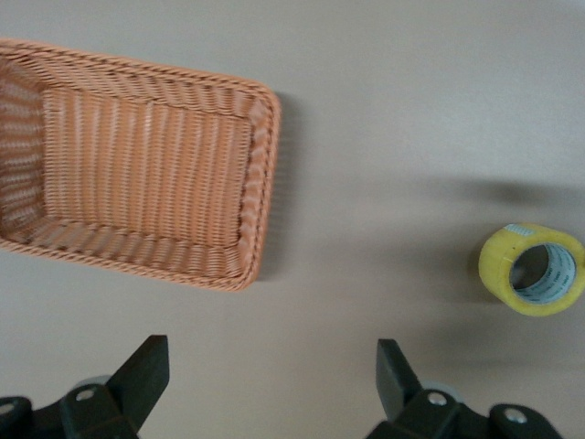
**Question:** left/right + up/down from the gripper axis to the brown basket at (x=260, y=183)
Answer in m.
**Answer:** left 0.029, up 0.086

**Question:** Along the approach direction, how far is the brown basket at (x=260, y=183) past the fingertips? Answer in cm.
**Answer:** 24.9

